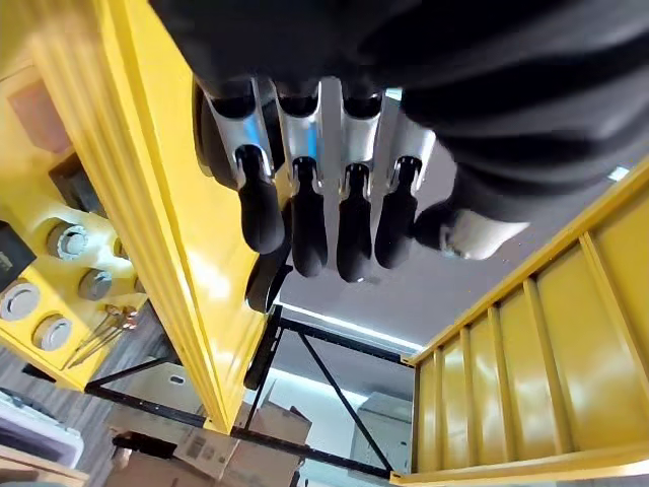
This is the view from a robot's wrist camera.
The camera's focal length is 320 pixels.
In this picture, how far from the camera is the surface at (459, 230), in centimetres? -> That's 9.5 centimetres.
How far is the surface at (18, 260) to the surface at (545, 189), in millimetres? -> ~812 millimetres
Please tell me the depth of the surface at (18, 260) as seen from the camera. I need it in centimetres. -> It's about 58.3 centimetres away.
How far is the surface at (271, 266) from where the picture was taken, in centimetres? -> The surface at (271, 266) sits about 59.4 centimetres away.
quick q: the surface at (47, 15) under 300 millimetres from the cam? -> yes
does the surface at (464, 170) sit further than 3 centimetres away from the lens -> yes
